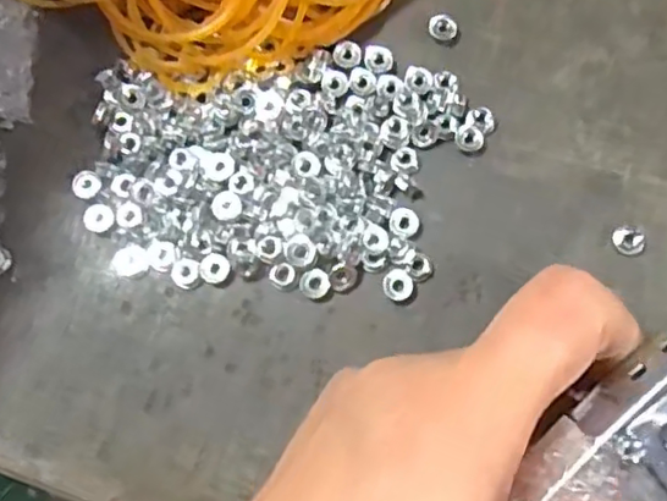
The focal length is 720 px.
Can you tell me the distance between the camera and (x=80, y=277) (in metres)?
0.23

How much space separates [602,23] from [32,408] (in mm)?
216

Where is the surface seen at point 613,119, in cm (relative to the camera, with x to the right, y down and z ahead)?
(9.0, -4.2, 22.4)

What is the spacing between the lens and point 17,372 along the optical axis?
8.75 inches

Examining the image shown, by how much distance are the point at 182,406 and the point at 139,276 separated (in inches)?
1.62

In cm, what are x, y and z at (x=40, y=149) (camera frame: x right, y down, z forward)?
(-9.4, -3.3, 23.5)

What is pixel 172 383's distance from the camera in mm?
218

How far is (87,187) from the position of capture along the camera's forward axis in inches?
8.89

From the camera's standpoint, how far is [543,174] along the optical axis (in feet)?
0.73

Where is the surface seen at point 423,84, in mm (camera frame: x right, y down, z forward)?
(29, -53, 225)

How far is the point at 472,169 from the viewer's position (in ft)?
0.73

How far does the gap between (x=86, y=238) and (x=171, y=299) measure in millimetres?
33

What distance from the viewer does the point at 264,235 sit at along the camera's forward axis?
21.7 centimetres

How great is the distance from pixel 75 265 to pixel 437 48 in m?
0.13

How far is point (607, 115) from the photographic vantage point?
224mm

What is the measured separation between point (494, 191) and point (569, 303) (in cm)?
7.6

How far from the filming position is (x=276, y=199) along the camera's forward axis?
8.59 inches

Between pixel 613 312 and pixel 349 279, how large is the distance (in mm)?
82
